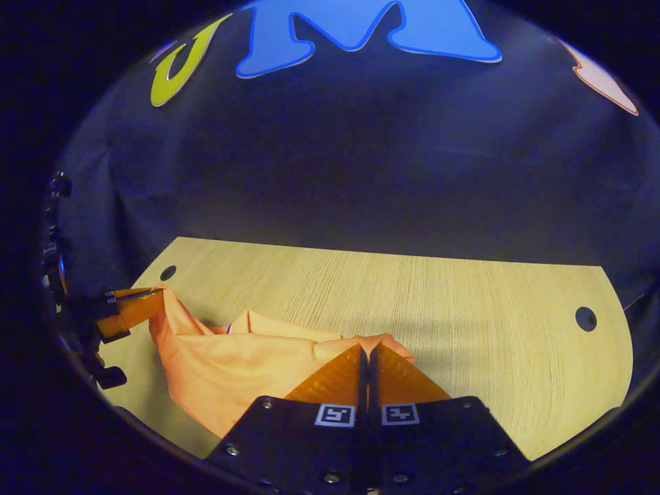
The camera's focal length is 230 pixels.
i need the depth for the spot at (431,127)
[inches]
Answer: 8.3 in
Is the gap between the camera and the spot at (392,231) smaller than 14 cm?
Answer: no
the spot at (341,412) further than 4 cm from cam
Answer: yes
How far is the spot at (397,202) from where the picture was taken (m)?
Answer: 0.300 m
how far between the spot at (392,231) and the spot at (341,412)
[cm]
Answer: 30.8 cm
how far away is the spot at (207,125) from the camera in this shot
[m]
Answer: 0.293 m
